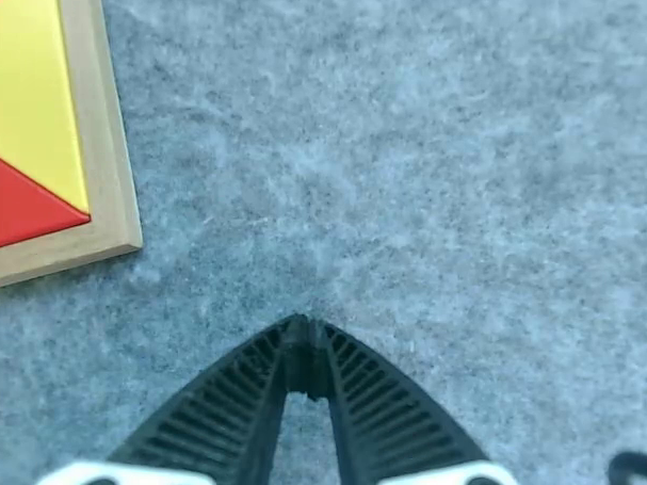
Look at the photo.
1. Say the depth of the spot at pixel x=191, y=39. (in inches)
6.1 inches
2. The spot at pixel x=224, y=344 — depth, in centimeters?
14.1 centimeters
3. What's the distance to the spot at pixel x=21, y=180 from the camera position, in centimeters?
14.7 centimeters
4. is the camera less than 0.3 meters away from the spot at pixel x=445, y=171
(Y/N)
Y
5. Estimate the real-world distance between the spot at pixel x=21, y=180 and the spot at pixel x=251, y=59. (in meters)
0.078 meters
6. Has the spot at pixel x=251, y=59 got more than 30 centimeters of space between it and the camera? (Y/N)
N
